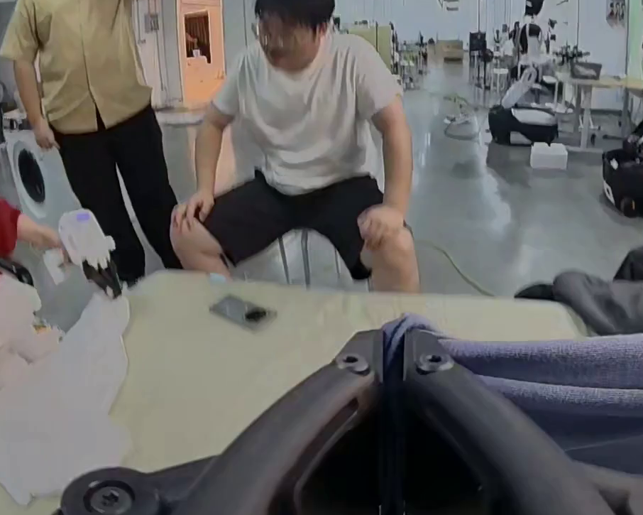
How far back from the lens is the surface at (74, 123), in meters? It's about 1.31 m away.
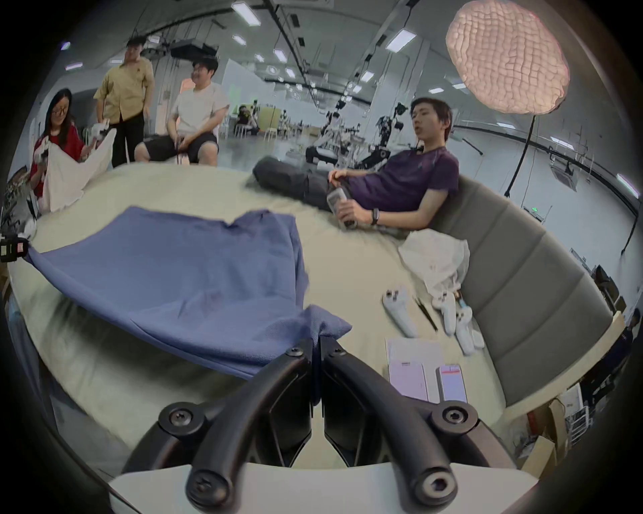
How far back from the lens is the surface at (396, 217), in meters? It's about 0.65 m away.
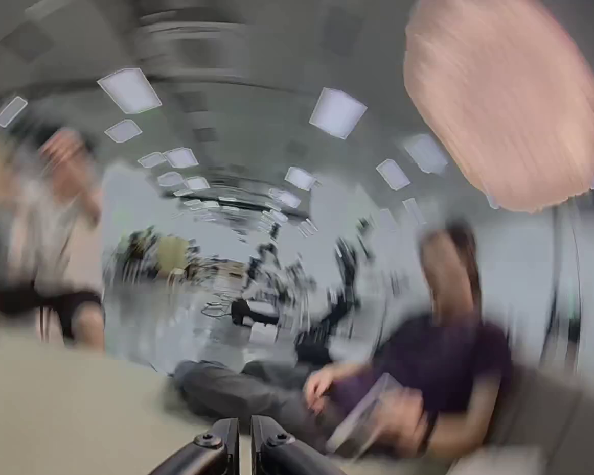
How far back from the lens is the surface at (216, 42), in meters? It's about 2.80 m away.
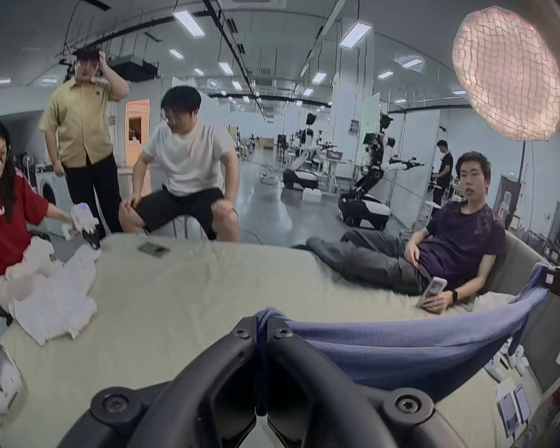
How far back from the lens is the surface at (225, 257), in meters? It's about 0.88 m away.
